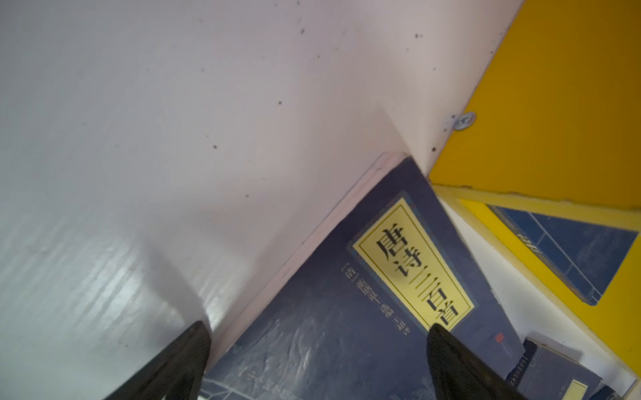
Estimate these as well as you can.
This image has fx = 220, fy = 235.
Is the book at (384, 275) positioned to the left or right of the gripper in this frame?
Right

Question for the scene: gripper goes 9 mm ahead in its facing direction — is the book at (384, 275) still beyond it?
Yep

In the wrist camera, up or down from the end effector centerline, how far is the book at (384, 275)? Report lengths in millimeters.
Up 9 mm

